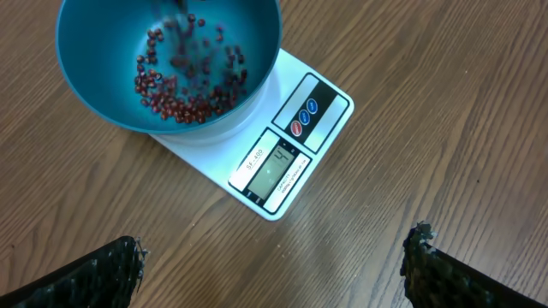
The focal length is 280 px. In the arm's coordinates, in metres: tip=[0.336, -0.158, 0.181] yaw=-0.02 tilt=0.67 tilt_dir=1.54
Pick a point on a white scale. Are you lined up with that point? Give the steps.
White scale: pixel (259, 157)
Where the gripper would land if lowered vertically: (272, 227)
Offset right in the image ≈ -0.013 m
Offset up in the image ≈ 0.067 m
Image right, in the arm's axes = (cos(yaw), sin(yaw)) = (cos(-0.02), sin(-0.02)) = (1.000, -0.020)
Image up, in the arm's axes = (-sin(yaw), cos(yaw)) = (0.020, 1.000)
Move = offset right × image right + offset up × image up = -0.013 × (1.000, -0.020) + 0.067 × (0.020, 1.000) = (-0.012, 0.067) m
Target = tip + move = (0.336, -0.158) + (-0.012, 0.067) = (0.324, -0.091) m
Length of the move = √((-0.012)² + 0.067²) = 0.068 m
Lined up (within 0.02 m)? 0.068 ≥ 0.02, so no
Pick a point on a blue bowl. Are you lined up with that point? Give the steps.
Blue bowl: pixel (104, 26)
Where the gripper would land if lowered vertically: (272, 227)
Offset right in the image ≈ -0.146 m
Offset up in the image ≈ 0.170 m
Image right, in the arm's axes = (cos(yaw), sin(yaw)) = (cos(-0.02), sin(-0.02)) = (1.000, -0.020)
Image up, in the arm's axes = (-sin(yaw), cos(yaw)) = (0.020, 1.000)
Move = offset right × image right + offset up × image up = -0.146 × (1.000, -0.020) + 0.170 × (0.020, 1.000) = (-0.143, 0.173) m
Target = tip + move = (0.336, -0.158) + (-0.143, 0.173) = (0.193, 0.015) m
Length of the move = √((-0.143)² + 0.173²) = 0.224 m
Lined up (within 0.02 m)? 0.224 ≥ 0.02, so no
